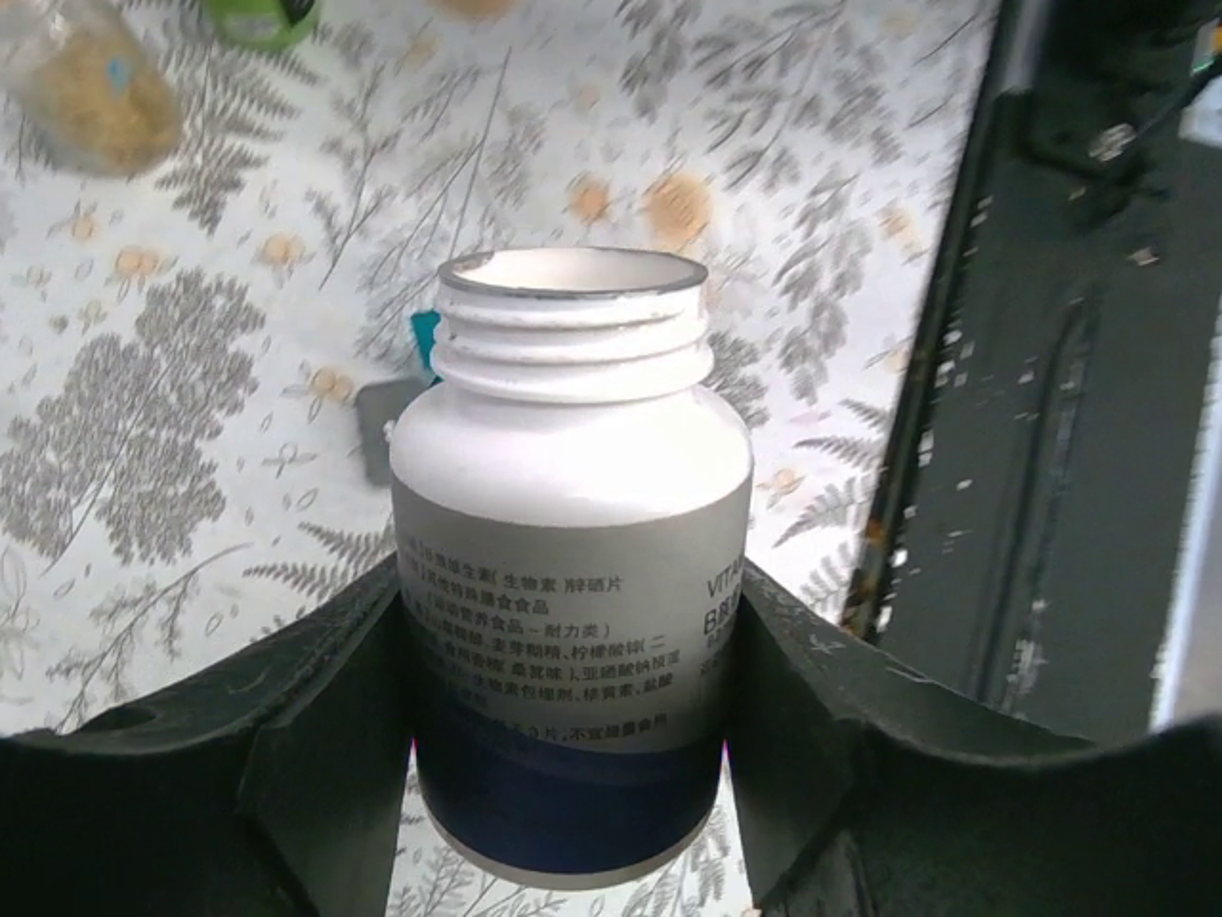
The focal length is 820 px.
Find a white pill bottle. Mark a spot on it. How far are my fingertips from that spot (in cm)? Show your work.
Where the fingertips would meet: pixel (570, 571), depth ≈ 14.9 cm
White pill bottle: pixel (569, 449), depth ≈ 9.4 cm
Forward = object depth - fingertip depth = 9.4 - 14.9 = -5.5 cm
Right of the fingertips ≈ 0.1 cm
Down from the fingertips ≈ -2.1 cm
Total distance = √(forward² + right² + down²) = √((-5.5)² + 0.1² + (-2.1)²) = 5.9 cm
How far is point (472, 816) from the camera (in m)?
0.12
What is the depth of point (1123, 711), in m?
0.34
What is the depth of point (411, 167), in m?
0.35
